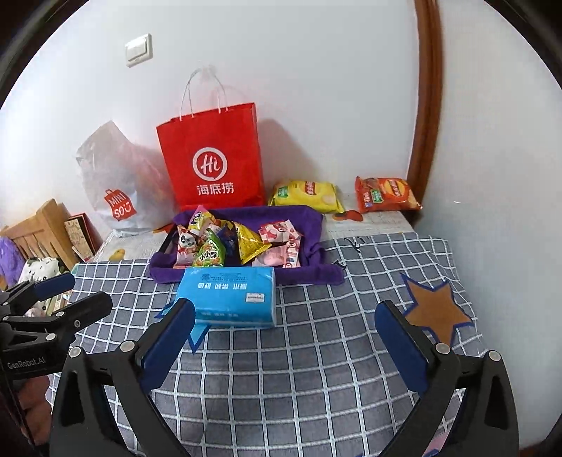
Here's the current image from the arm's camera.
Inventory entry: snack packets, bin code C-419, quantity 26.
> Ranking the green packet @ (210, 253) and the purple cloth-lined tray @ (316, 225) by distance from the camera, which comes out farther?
purple cloth-lined tray
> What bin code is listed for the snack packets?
C-419
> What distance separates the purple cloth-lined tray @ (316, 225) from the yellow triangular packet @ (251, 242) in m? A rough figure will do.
0.15
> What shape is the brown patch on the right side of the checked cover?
It is shaped like a star.
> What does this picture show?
A robot gripper's black fingers reach over a bed with a dark checked cover, where a purple tray of snack packets sits near a blue pack, a red paper bag and other packets.
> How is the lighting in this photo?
Bright and fairly even.
